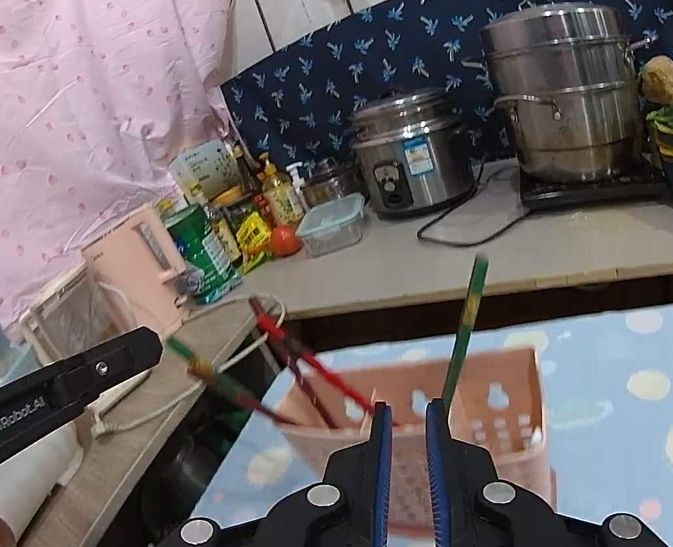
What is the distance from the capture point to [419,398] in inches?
11.49

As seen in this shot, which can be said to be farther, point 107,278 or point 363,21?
point 363,21

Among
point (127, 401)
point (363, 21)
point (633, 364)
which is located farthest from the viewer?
point (363, 21)

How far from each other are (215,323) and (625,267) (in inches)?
26.26

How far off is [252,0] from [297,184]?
67.1cm

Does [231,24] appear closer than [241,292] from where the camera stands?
No

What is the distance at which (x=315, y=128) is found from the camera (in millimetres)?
1183

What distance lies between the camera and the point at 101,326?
0.767m

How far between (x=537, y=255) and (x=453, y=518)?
1.830ft

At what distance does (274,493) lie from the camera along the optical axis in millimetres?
400

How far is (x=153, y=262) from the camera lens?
74.9 centimetres

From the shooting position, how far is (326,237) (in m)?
0.853

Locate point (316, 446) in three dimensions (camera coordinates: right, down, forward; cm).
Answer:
(-1.6, 11.8, 26.4)

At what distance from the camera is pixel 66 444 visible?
1.494ft

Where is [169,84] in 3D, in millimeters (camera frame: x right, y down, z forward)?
(-489, -535, 1007)

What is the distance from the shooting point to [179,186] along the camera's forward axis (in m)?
1.116

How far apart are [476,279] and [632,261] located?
377 millimetres

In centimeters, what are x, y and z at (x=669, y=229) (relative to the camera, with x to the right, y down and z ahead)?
(49.9, -8.3, 47.1)

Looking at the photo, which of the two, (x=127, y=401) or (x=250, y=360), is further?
(x=250, y=360)

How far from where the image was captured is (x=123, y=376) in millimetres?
153

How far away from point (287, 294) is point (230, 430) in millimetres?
287

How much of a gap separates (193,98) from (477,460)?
1.243 metres

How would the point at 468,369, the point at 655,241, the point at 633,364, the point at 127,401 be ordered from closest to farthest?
1. the point at 468,369
2. the point at 633,364
3. the point at 655,241
4. the point at 127,401
